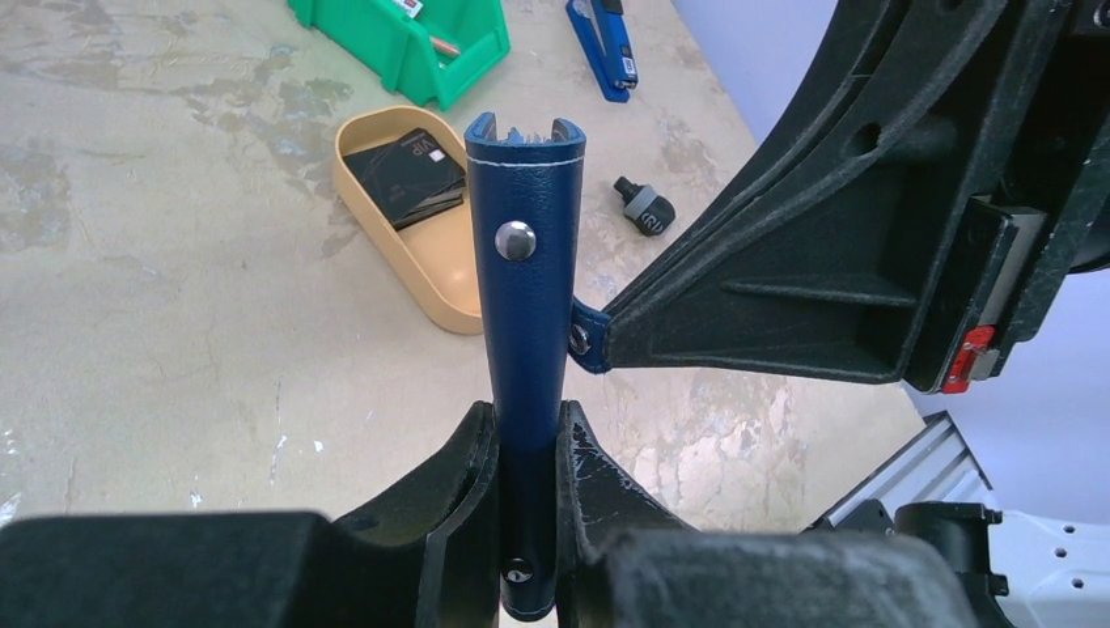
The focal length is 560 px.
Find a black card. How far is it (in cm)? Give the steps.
Position in the image: (406, 170)
Endpoints: (393, 141), (425, 217)
Size in pixels = √((425 - 393)² + (217 - 141)²) = 82 px
Actual size ≈ 6.6 cm
Distance from the camera = focal length · actual size / size in pixels = 560 · 6.6 / 82 = 45.1 cm
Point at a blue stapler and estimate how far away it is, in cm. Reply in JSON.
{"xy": [614, 64], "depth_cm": 62.1}
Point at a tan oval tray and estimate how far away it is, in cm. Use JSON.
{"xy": [406, 245], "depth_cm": 44.1}
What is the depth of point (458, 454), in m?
0.101
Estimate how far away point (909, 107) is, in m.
0.119
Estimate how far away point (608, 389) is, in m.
0.482
